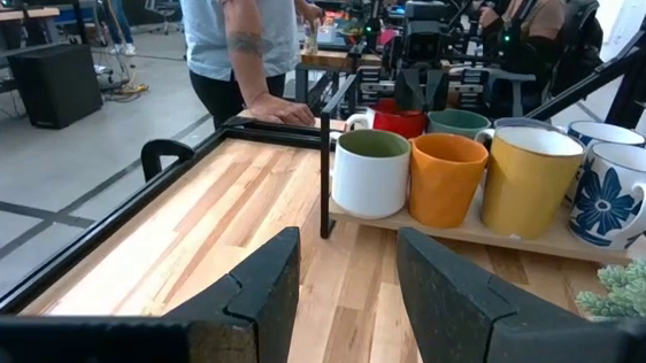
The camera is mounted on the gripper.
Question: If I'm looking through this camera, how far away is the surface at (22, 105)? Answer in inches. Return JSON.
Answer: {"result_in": 145.9}

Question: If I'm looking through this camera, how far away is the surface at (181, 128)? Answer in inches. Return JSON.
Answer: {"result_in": 132.6}

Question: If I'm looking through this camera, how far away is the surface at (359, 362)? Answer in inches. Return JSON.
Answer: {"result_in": 13.9}

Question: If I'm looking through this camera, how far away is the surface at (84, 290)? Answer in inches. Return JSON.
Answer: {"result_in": 16.4}

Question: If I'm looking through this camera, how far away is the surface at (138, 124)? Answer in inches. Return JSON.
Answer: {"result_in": 133.2}

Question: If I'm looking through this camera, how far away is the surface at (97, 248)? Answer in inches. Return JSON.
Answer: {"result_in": 18.9}

